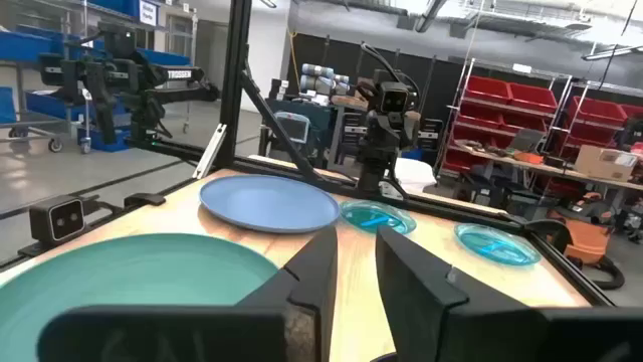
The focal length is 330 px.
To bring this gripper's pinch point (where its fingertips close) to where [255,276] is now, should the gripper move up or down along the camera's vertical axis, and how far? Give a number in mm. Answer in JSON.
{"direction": "down", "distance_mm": 88}

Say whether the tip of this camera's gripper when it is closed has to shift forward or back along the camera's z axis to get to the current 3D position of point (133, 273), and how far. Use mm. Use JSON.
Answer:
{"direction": "forward", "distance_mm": 230}

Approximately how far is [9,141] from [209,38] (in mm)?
2603

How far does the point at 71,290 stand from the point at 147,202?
252mm

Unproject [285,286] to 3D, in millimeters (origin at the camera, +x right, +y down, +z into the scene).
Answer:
(-7, 21, 64)

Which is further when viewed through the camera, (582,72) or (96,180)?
(582,72)

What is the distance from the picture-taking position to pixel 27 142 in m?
2.929

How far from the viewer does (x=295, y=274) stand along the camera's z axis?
0.070 m

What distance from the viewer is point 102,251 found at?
32.7 centimetres

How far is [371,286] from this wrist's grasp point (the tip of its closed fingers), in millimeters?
346

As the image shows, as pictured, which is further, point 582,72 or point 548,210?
point 582,72

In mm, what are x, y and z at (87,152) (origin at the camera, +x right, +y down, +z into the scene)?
(-2182, -268, 2969)

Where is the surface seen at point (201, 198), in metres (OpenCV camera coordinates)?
(-0.202, 0.029, 0.536)

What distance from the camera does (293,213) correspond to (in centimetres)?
59.1

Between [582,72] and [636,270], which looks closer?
[636,270]

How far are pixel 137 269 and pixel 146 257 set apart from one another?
0.049 feet

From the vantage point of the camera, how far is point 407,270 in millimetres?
74

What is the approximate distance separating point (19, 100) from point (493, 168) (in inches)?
173.05

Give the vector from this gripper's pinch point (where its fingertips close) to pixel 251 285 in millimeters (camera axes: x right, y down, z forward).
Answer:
(-89, 96, 246)

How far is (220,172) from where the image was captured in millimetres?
751

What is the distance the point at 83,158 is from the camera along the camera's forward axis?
281.1cm

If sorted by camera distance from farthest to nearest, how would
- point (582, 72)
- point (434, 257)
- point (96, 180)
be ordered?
1. point (582, 72)
2. point (96, 180)
3. point (434, 257)

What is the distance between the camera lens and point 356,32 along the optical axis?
15.378ft

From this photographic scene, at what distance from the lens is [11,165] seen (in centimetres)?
237.5

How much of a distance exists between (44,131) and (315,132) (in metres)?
2.495

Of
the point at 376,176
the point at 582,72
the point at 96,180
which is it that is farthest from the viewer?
the point at 582,72

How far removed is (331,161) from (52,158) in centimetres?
233.8
